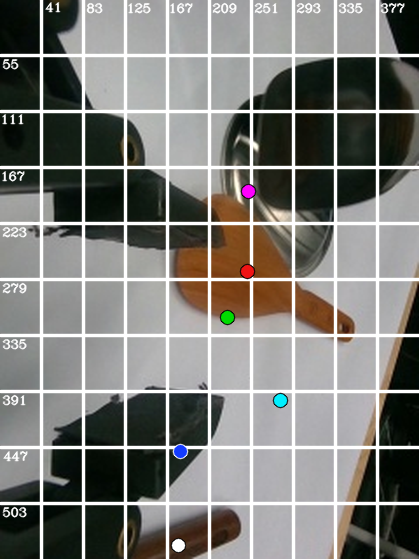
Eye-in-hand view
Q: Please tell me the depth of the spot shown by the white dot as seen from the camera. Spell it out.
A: twenty-one centimetres
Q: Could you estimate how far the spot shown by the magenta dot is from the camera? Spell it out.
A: twenty-eight centimetres
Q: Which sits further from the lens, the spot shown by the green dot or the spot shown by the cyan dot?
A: the spot shown by the cyan dot
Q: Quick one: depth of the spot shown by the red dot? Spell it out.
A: twenty-seven centimetres
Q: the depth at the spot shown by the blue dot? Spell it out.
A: eight centimetres
